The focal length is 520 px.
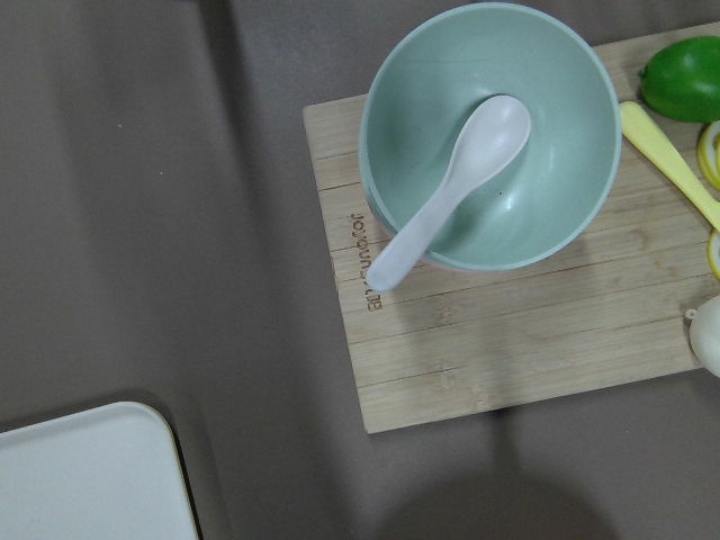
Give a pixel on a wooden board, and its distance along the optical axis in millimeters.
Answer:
(506, 326), 367 millimeters

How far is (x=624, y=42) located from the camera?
0.375 m

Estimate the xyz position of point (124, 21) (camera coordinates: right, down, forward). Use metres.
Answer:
(-0.179, -0.187, 0.394)

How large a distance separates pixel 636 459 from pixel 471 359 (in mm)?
136

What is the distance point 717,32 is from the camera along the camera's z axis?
0.374 metres

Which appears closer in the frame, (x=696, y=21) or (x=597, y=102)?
(x=597, y=102)

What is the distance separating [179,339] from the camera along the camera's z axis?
0.380 m

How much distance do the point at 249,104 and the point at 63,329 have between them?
21.6 centimetres

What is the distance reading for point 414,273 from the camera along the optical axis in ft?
1.215

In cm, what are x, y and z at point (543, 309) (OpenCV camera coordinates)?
(13.0, 3.0, 36.7)

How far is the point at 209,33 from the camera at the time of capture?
39.1 centimetres

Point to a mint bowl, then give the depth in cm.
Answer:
[422, 124], 30.9 cm

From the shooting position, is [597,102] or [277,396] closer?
[597,102]

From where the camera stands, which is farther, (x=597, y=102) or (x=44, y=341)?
(x=44, y=341)

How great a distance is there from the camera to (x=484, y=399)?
0.364 metres

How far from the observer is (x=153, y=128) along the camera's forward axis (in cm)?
38.9

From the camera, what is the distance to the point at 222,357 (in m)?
0.378

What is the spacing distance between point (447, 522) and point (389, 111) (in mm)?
282

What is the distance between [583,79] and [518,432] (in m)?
0.236
